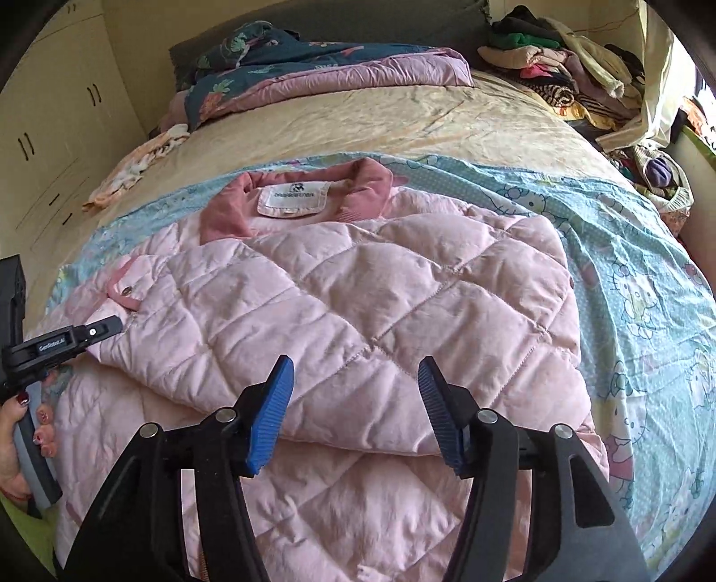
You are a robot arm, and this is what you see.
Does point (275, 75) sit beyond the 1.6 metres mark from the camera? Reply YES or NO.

NO

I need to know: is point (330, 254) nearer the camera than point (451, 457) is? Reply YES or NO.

NO

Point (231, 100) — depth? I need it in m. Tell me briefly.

The distance from the camera to point (231, 100) is 0.817 metres.

